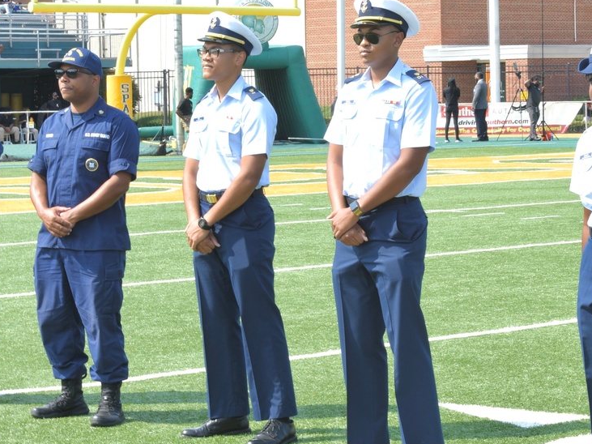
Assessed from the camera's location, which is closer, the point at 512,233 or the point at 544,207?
the point at 512,233

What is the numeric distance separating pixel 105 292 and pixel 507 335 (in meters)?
3.27

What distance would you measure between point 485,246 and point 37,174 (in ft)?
23.7

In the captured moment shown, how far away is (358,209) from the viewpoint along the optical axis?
5.30 meters

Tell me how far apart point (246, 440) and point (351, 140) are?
167cm

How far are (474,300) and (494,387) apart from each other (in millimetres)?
2946

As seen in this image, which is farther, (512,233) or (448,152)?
(448,152)

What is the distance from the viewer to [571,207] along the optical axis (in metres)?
16.8

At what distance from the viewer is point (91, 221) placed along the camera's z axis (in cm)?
657

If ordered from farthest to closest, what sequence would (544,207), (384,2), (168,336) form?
(544,207) → (168,336) → (384,2)

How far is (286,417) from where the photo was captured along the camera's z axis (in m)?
6.01

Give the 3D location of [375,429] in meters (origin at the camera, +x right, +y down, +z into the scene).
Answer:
(0.36, 0.94, 5.52)

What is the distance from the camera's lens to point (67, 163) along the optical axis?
6594 mm

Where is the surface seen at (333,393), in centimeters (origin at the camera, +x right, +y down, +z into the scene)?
(22, 99, 709)

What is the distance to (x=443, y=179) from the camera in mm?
21718

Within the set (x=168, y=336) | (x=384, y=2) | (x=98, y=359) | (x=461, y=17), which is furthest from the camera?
(x=461, y=17)

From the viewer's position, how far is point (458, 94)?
34.6m

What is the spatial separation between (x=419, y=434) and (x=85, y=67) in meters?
2.75

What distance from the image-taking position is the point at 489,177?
72.0 feet

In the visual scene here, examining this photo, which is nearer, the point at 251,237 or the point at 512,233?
the point at 251,237

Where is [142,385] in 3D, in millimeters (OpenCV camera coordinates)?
(-927, 988, 7422)

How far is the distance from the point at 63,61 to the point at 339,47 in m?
34.7

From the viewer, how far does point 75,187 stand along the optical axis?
6561 mm
